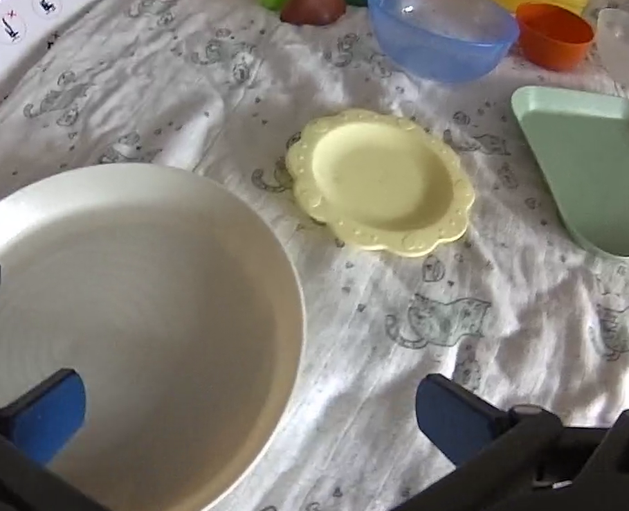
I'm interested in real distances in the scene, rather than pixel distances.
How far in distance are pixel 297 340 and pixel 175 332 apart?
0.054 meters

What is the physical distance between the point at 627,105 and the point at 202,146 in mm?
307

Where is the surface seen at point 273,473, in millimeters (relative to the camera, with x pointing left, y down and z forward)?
(14, 81, 179)

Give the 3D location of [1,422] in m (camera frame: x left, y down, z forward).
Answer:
(0.058, 0.032, 0.080)

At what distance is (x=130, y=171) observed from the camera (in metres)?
0.246

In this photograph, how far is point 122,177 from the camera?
245 mm

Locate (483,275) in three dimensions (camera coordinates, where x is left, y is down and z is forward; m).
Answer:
(-0.081, 0.009, 0.237)

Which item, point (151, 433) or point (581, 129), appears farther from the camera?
point (581, 129)

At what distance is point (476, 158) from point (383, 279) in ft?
0.338

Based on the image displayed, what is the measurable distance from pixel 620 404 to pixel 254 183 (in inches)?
8.39

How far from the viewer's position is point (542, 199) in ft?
0.890

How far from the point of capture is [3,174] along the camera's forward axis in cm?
27.6

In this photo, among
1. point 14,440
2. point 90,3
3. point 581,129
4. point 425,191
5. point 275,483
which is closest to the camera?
point 14,440

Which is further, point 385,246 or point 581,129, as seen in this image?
point 581,129

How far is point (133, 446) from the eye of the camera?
17.4cm

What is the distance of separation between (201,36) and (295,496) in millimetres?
324

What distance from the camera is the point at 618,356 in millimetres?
215

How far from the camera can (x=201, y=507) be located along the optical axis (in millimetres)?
141

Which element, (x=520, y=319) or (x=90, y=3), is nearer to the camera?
(x=520, y=319)

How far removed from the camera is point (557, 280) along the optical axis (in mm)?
239

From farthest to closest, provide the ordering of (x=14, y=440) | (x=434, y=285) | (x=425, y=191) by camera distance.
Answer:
1. (x=425, y=191)
2. (x=434, y=285)
3. (x=14, y=440)

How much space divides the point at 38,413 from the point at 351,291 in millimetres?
155

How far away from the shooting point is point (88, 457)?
0.169 m
